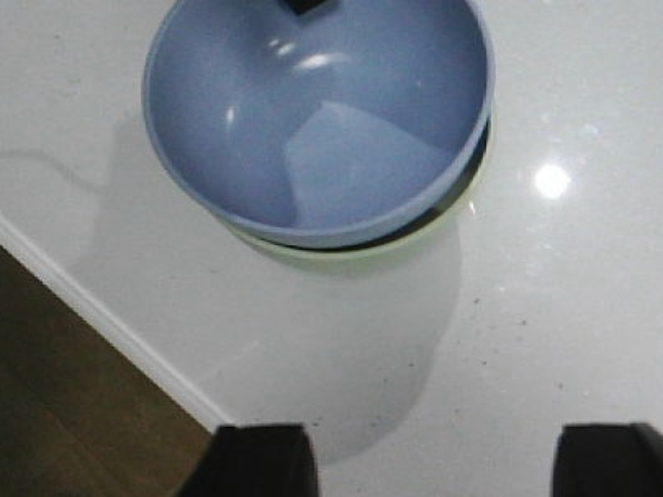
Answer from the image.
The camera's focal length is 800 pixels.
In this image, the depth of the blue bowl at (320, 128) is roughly 38.9 cm.
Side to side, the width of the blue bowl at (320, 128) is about 14.0 cm.
